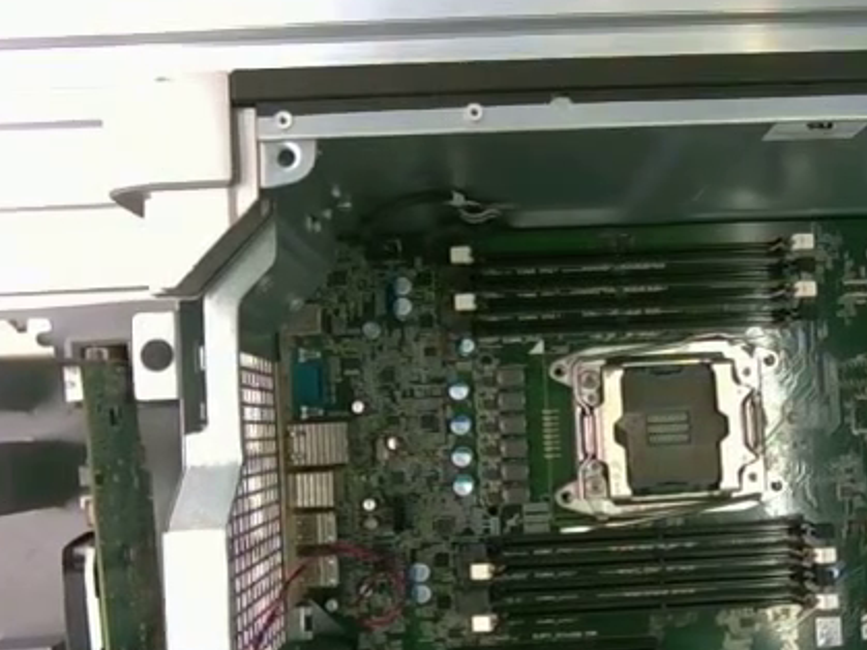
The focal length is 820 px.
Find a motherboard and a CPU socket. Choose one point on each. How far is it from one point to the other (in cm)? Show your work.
Motherboard: at (588, 456), depth ≈ 35.7 cm
CPU socket: at (667, 410), depth ≈ 36.0 cm
Offset in the image plane ≈ 4.0 cm
Depth offset = 36.0 - 35.7 = 0.3 cm
Distance = √(offset in the image plane² + depth offset²) = √(4.0² + 0.3²) = 4.0 cm
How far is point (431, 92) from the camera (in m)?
0.213
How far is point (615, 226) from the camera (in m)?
0.360
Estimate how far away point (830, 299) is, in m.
0.366
